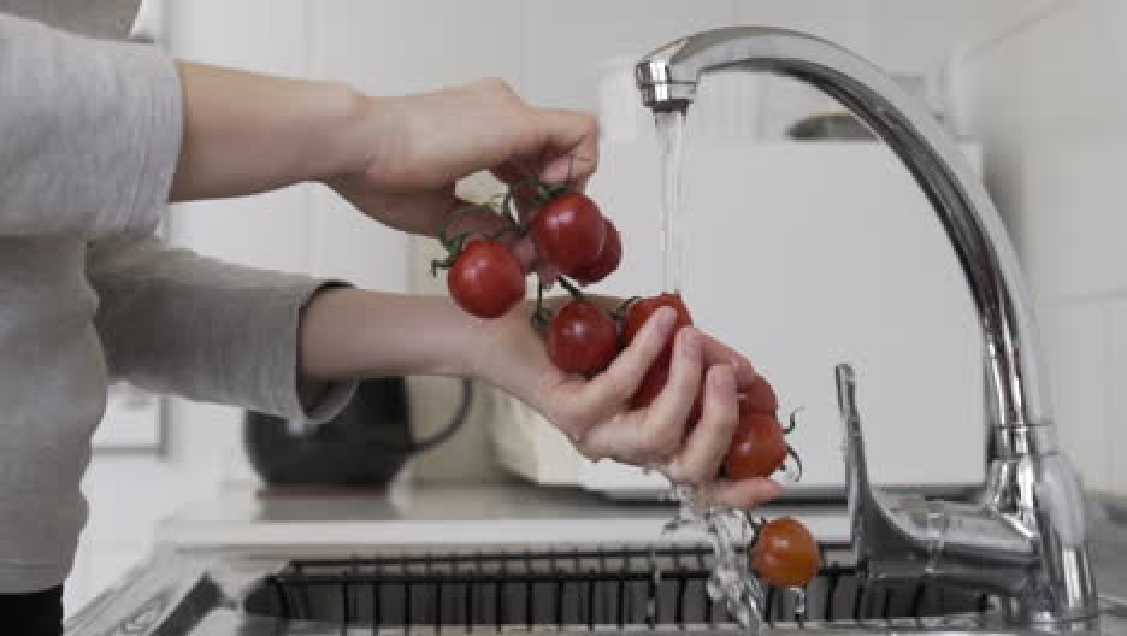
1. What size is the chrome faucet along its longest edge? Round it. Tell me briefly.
Roughly 12 in.
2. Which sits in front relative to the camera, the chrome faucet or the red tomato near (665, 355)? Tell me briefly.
The red tomato, I think.
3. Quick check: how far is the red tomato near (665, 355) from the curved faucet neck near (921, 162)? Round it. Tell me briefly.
~8 in
